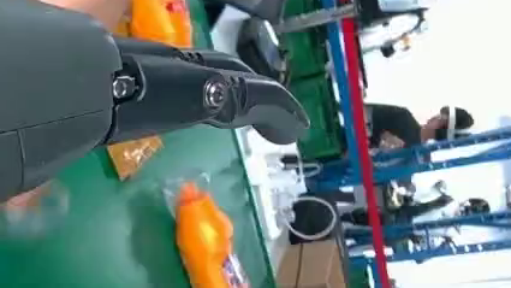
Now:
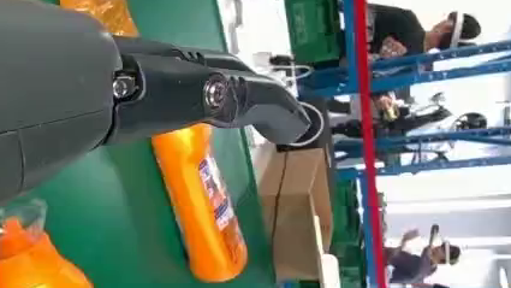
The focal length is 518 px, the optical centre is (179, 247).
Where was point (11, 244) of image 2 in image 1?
out of view
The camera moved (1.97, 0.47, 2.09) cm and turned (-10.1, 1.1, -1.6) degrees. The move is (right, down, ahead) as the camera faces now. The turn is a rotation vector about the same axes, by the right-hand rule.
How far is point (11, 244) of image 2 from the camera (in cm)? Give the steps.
In image 1: out of view, so can't triangulate
Depth ≈ 36.2 cm
